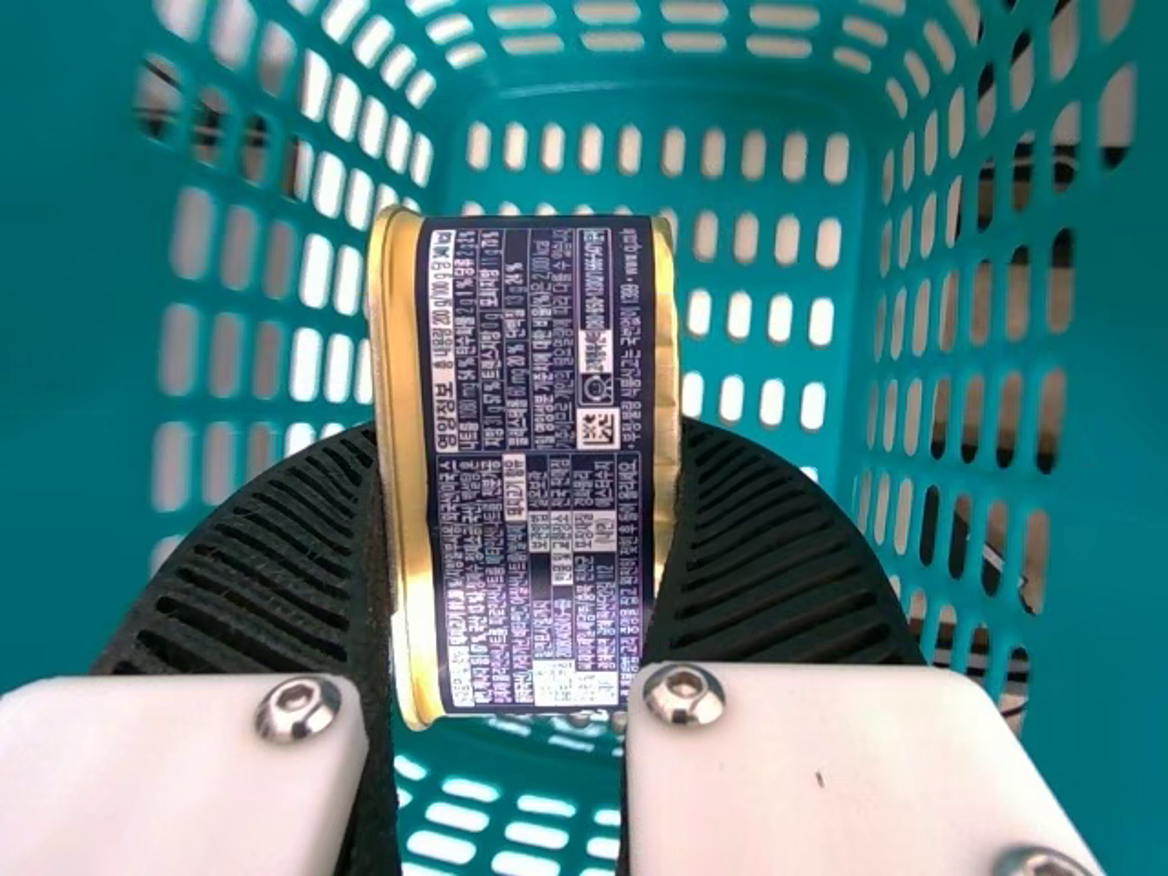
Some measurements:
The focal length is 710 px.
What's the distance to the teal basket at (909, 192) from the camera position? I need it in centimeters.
about 26.7cm

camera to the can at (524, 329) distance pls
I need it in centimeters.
about 11.2cm

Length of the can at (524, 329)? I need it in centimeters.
about 8.3cm

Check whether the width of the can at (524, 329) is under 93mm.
yes

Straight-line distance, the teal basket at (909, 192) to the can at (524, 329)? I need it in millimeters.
about 216mm

